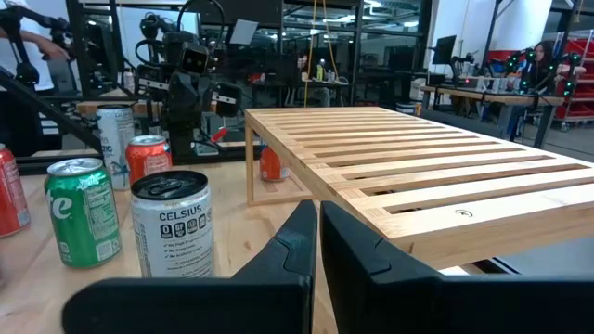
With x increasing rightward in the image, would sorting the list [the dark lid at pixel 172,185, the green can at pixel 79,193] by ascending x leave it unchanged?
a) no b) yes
a)
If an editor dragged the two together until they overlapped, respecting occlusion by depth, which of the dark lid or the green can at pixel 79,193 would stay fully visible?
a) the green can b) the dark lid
b)
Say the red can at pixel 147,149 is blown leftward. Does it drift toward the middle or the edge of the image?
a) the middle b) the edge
b)
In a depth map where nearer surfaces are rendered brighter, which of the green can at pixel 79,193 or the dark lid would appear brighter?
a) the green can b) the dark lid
b)
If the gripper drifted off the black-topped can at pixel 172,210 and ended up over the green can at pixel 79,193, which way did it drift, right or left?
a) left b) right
a)
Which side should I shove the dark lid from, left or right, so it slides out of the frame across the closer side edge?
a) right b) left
a)
